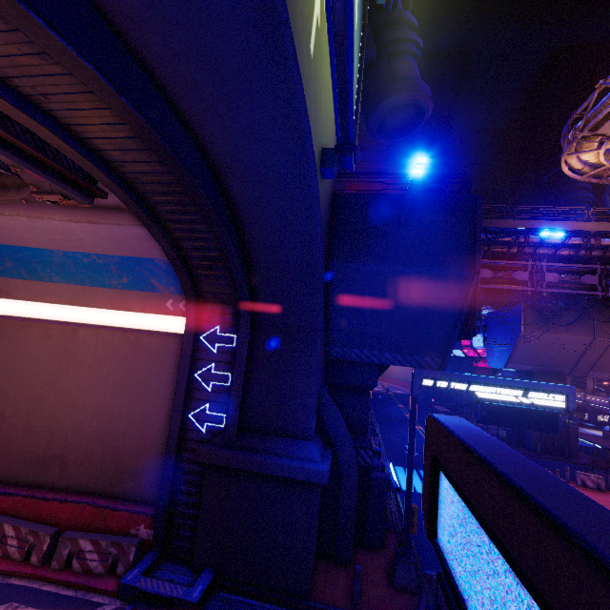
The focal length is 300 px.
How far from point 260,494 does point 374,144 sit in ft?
274

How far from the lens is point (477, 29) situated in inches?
2229

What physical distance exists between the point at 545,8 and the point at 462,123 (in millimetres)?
25210

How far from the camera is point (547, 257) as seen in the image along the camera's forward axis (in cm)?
2550

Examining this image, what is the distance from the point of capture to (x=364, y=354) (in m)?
13.2

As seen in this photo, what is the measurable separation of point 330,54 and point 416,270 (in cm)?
693

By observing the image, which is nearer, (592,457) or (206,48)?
(206,48)

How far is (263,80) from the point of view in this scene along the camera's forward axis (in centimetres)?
505

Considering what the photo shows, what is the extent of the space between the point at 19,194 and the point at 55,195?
1600 millimetres

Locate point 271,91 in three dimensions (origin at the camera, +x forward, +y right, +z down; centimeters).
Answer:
(525, -58, -367)

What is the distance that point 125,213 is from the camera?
9.64 meters

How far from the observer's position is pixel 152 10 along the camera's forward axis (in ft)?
13.4

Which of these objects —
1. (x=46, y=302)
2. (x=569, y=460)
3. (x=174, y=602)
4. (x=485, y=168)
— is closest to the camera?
(x=174, y=602)

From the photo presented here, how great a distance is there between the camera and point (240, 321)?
11.0 meters

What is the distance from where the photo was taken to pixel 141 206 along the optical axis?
8.14 m

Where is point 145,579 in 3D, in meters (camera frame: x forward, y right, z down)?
(9.17, -4.80, 8.27)

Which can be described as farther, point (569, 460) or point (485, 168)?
point (485, 168)

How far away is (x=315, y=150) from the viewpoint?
6.81m

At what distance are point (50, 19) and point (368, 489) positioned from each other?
1520 cm

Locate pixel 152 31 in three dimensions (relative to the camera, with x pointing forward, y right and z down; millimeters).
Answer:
(4379, -2196, -3920)

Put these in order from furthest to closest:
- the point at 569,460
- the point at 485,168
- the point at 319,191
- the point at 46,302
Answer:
the point at 485,168 > the point at 569,460 > the point at 46,302 > the point at 319,191

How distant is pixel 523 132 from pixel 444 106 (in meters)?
20.4

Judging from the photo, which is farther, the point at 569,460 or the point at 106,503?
the point at 569,460
